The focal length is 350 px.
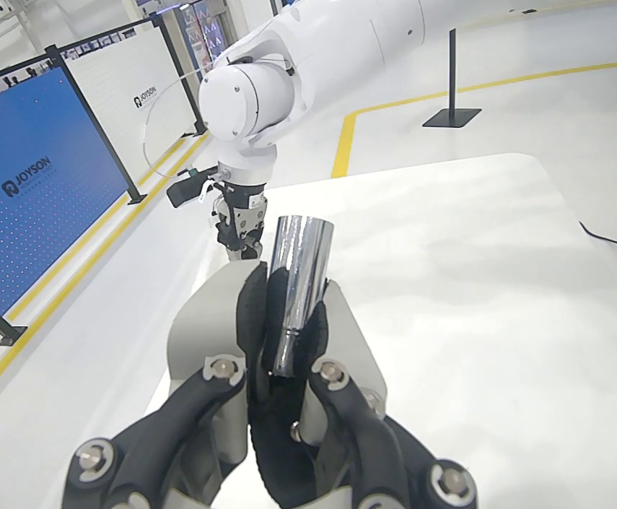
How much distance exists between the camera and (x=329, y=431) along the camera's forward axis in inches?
3.11

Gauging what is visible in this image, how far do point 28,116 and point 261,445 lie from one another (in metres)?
2.68

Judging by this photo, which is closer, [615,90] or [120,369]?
[120,369]

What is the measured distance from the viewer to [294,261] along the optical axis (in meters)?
0.11

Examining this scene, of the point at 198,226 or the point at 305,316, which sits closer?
the point at 305,316

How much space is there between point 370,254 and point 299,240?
505 mm

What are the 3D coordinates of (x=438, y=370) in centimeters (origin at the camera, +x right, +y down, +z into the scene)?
(15.2, 13.5, 41.4)

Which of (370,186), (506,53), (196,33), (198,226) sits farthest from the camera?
(196,33)

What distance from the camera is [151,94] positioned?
3.15 m

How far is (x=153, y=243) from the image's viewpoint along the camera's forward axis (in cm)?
216.4

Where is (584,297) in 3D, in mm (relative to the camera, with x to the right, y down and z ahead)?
(337, 53, 454)

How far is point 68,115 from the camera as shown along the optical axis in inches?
87.93

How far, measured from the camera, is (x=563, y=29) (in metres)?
3.53

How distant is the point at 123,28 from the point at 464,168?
331.3cm

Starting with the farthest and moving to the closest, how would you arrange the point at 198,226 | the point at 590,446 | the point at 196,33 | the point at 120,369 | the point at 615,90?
1. the point at 196,33
2. the point at 615,90
3. the point at 198,226
4. the point at 120,369
5. the point at 590,446

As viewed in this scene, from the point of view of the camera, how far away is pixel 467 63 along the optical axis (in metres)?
3.40

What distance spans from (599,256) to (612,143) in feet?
6.20

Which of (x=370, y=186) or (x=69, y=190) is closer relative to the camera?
(x=370, y=186)

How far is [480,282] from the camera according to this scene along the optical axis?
0.51m

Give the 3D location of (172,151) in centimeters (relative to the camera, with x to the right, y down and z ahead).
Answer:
(-143.3, -109.7, 358.8)

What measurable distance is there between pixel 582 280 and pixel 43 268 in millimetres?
2504

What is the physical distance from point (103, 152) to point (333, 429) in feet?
9.92

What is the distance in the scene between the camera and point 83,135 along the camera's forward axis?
233.7cm
